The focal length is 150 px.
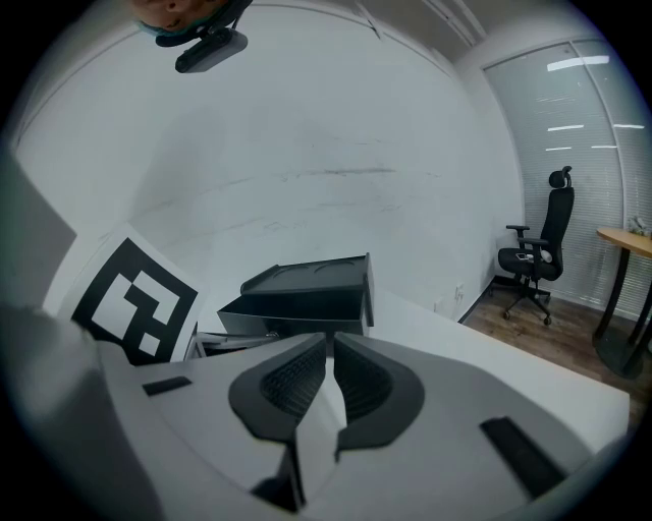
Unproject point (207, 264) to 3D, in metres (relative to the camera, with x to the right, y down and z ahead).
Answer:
(-0.289, 0.011, 0.316)

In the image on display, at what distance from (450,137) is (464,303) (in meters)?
1.165

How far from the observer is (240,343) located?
102 mm

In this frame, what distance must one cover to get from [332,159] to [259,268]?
362 millimetres

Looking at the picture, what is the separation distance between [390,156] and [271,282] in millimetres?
565

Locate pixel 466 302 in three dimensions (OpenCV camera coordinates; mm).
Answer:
(1104, 347, 963)

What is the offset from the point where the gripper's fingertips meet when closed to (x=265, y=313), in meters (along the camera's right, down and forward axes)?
(-0.105, 0.045, 0.152)

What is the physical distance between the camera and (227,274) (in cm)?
33.9

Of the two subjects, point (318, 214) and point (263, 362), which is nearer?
point (263, 362)

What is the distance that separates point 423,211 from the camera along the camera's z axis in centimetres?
57.3

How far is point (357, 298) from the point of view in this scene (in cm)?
20.8

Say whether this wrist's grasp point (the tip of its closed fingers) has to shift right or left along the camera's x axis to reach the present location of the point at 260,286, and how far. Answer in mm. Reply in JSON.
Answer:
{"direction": "left", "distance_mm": 123}

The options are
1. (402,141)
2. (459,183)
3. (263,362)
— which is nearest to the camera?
(263,362)

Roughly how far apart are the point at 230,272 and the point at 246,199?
0.179m

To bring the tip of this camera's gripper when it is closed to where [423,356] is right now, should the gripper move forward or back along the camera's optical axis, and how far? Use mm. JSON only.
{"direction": "back", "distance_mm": 42}

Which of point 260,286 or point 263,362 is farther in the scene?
point 260,286

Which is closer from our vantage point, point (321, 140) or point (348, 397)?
point (348, 397)

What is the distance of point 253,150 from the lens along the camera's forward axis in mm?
314

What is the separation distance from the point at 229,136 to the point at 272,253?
12.70 inches

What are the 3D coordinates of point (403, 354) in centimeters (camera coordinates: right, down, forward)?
(4.0, 5.0, 6.8)

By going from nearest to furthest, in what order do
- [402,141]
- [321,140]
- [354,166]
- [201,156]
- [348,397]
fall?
[348,397] < [201,156] < [321,140] < [354,166] < [402,141]

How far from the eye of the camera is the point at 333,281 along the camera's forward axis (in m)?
0.239

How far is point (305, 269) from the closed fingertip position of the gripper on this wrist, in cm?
22.5

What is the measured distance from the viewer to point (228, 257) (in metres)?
0.335

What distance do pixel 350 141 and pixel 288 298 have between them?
480mm

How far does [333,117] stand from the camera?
37.4 cm

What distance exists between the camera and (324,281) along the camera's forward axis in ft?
0.808
